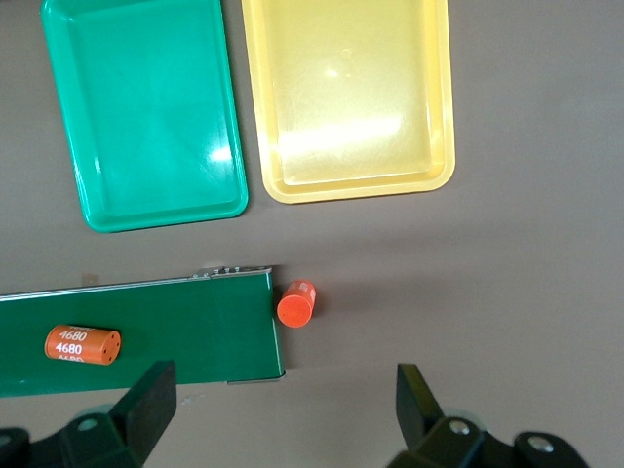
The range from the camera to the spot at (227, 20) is 21 in.
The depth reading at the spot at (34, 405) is 25 in.
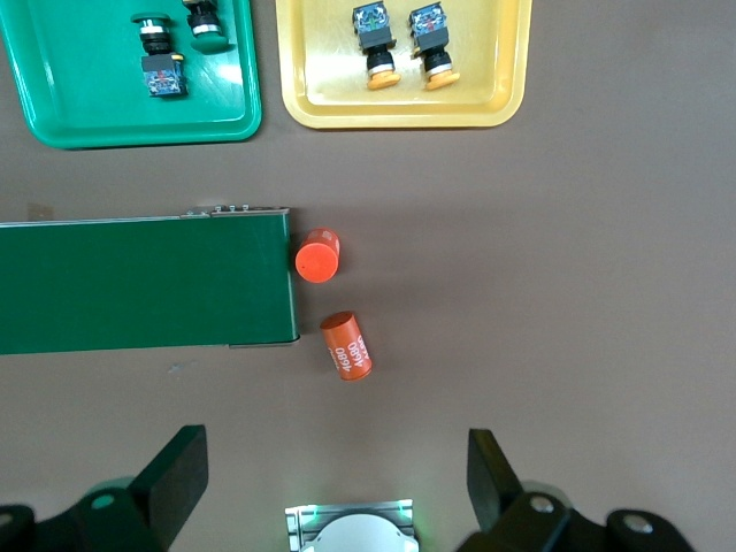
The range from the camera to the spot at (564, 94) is 20 in.
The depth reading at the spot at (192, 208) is 21 in.
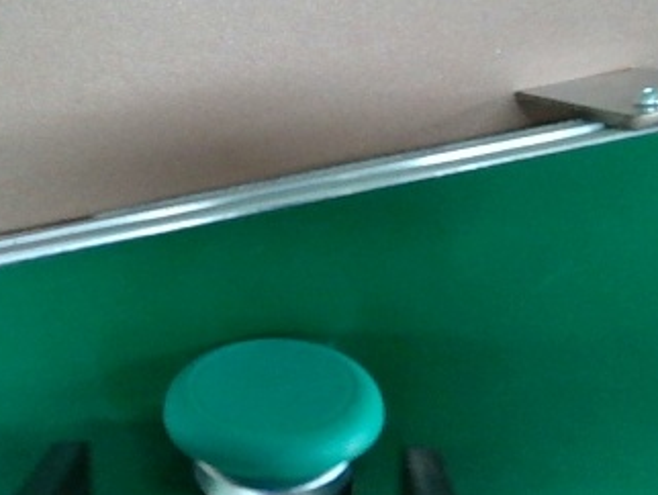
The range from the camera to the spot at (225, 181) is 9 in.
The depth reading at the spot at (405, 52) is 8 in.
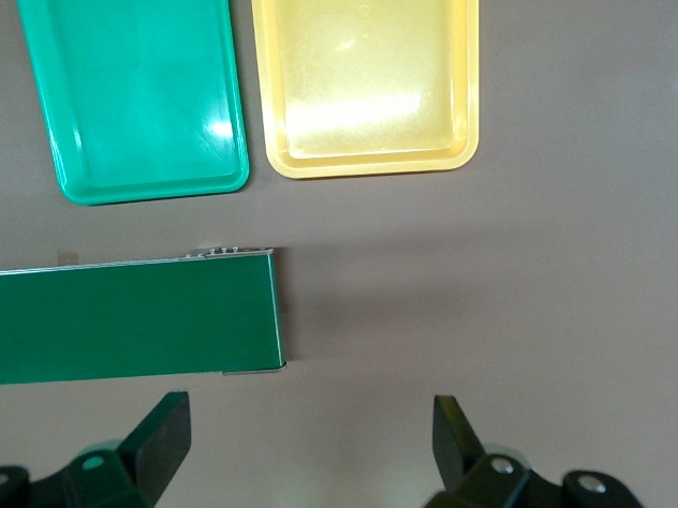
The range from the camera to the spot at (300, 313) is 23 in.
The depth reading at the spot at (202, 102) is 21 in.
